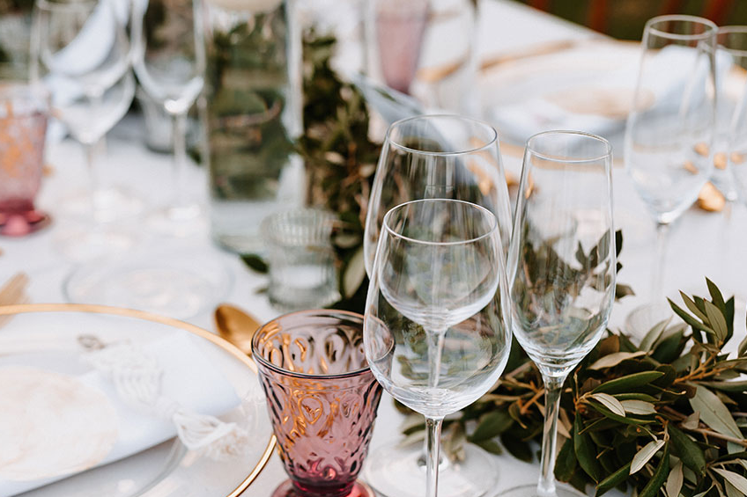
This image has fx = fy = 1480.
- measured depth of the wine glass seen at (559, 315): 30 in
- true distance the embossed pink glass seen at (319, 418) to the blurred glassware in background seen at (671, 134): 13 in
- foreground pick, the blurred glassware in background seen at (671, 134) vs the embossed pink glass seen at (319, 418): The embossed pink glass
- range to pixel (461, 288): 29 in
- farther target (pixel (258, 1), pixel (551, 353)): Pixel (258, 1)
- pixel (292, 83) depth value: 43 in
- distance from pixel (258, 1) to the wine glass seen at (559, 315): 16 in
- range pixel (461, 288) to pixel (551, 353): 3 in
